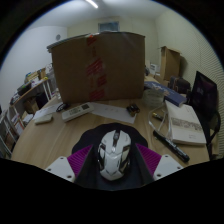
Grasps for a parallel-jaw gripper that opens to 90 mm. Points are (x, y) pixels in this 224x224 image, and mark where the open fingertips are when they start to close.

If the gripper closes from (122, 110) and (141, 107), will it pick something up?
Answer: Yes

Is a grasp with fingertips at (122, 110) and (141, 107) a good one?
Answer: Yes

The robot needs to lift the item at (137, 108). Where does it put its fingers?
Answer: [[124, 109], [140, 109]]

